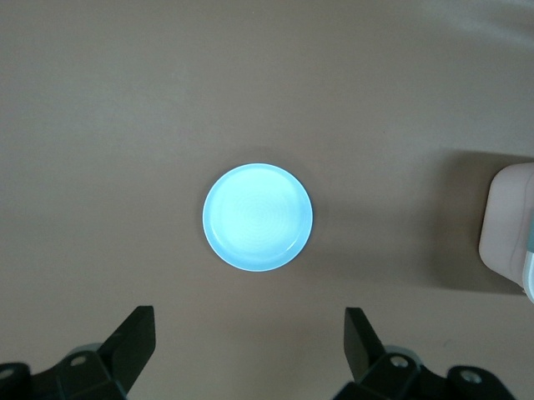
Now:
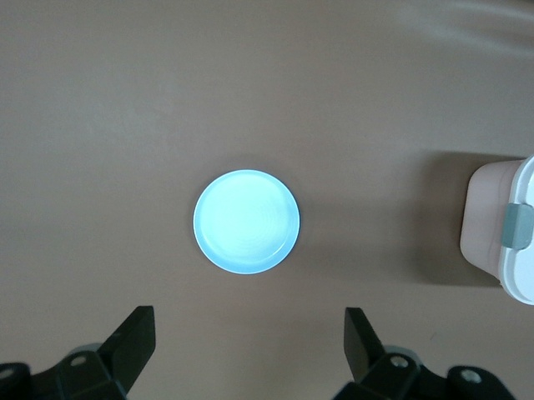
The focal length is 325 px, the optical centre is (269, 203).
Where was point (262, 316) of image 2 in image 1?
[270, 315]
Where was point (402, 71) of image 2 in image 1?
[425, 65]
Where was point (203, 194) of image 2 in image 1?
[213, 187]
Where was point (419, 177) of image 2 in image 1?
[438, 176]
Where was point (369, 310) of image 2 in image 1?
[378, 313]
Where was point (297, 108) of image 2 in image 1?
[313, 101]
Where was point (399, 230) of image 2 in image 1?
[415, 231]
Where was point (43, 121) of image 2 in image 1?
[53, 107]
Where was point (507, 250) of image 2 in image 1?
[533, 255]
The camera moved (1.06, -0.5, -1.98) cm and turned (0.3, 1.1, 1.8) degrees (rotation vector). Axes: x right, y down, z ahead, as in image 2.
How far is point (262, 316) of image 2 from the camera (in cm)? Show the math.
In image 1: (270, 315)
Lens distortion: small
Without the rotation = (270, 315) rotated by (-0.3, -1.1, -1.8) degrees = (267, 317)
Parallax in x = 267 - 262 = 5 px, too small to triangulate
Estimated depth ≈ 61.0 cm
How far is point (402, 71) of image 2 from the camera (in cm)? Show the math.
In image 1: (425, 65)
Lens distortion: small
Without the rotation = (425, 65) rotated by (-0.3, -1.1, -1.8) degrees = (413, 64)
Parallax in x = 413 - 402 = 11 px
Pixels from centre = 413 - 269 = 144 px
Depth = (focal length * move right - pixels from centre * move ahead) / parallax = (325 * 1.06 - 144 * (-1.98)) / 11 = (344.5 - (-285.12)) / 11 = 629.62 / 11 = 57.2 cm
